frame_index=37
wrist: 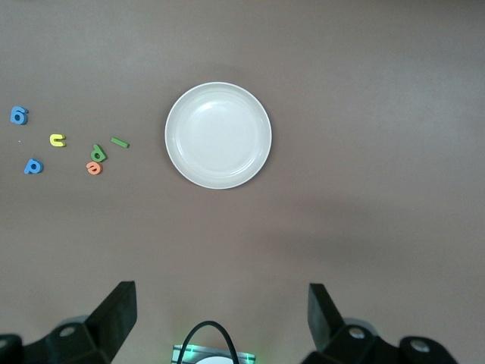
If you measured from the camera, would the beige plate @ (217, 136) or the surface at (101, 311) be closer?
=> The surface at (101, 311)
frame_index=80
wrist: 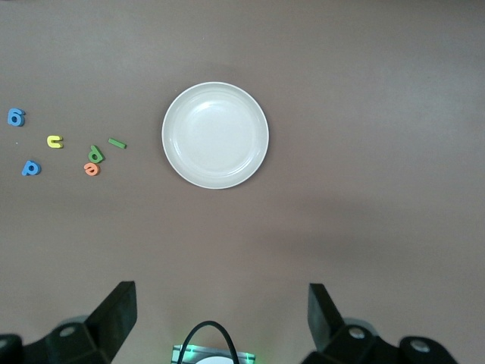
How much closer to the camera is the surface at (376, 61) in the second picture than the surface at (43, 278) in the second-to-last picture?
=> 8.8 cm
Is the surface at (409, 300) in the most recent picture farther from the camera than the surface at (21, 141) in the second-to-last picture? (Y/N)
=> Y
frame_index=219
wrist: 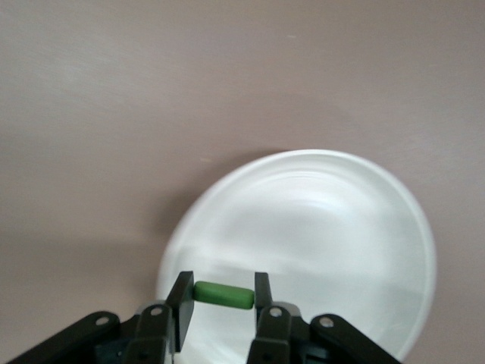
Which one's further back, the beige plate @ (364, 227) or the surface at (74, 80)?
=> The beige plate @ (364, 227)
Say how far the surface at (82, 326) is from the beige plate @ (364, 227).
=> 19.4 cm
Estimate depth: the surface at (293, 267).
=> 22.3 cm
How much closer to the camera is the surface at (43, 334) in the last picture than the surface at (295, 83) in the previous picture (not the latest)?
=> 34.7 cm
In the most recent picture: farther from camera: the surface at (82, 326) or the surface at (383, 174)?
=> The surface at (383, 174)
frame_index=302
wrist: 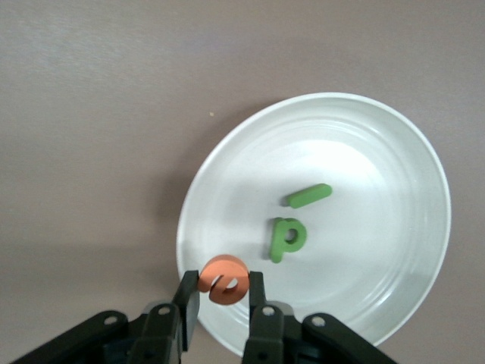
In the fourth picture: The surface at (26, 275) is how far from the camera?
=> 19.6 cm
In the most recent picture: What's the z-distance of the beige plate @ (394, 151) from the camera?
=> 21.4 cm
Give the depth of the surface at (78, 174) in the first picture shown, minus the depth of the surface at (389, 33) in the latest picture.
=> 37.4 cm
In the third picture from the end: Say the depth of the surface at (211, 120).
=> 56.0 cm
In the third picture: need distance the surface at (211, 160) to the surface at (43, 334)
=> 17.0 cm
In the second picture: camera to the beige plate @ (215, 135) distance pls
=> 56.7 cm
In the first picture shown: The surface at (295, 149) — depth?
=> 58.1 cm
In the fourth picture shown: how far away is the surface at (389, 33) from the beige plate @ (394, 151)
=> 8.6 cm
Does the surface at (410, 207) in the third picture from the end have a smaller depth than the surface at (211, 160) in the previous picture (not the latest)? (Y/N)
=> N
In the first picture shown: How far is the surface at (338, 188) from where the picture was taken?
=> 60.0 cm
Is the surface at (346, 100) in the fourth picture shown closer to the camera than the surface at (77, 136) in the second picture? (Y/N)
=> Y
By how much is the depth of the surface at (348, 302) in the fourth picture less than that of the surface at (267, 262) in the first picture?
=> 39.7 cm
